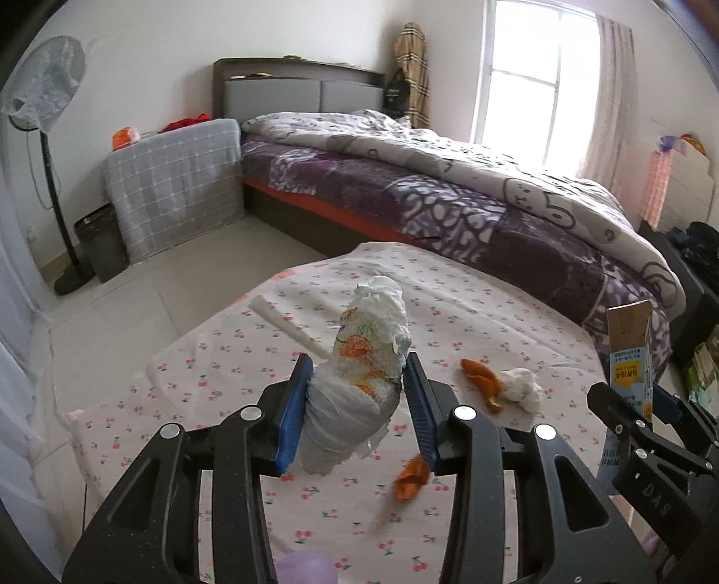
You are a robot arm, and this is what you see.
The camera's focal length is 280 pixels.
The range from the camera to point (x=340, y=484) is 9 inches.
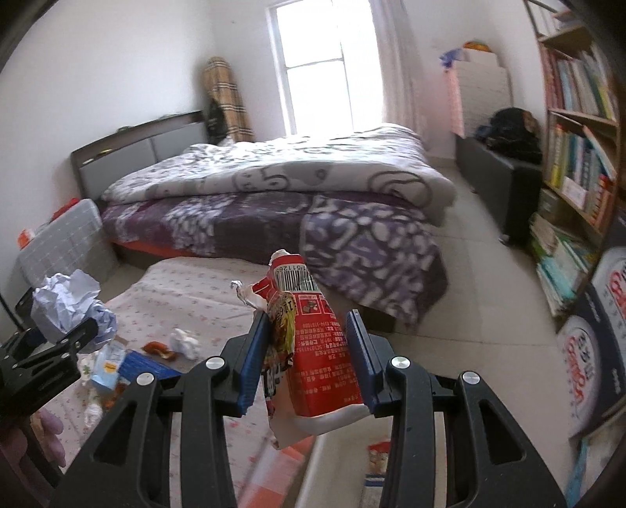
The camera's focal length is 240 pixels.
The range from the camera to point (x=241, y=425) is 10 inches.
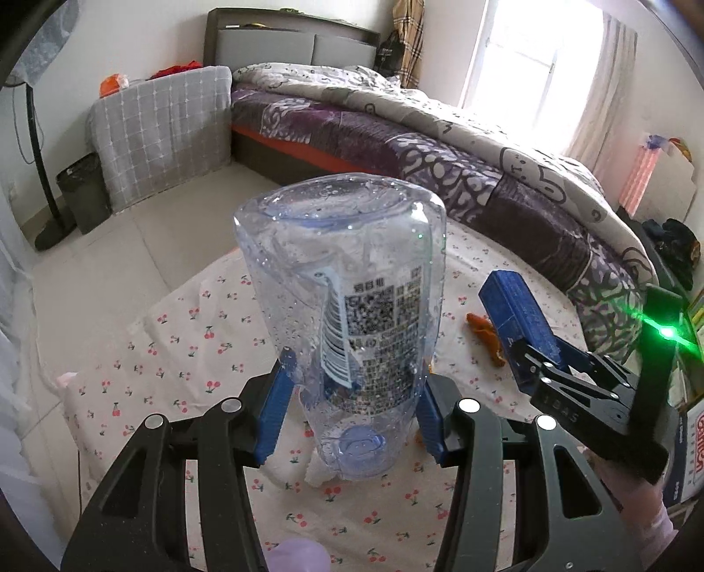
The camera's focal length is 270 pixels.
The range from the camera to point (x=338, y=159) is 29 inches.
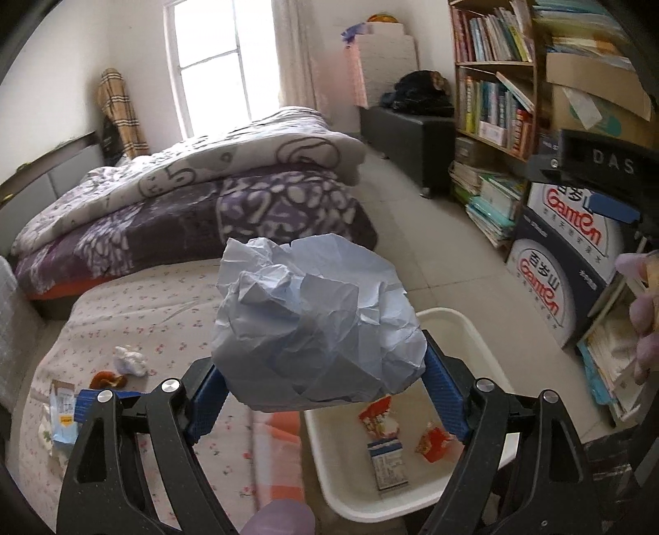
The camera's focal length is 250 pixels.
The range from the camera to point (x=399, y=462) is 13 inches.
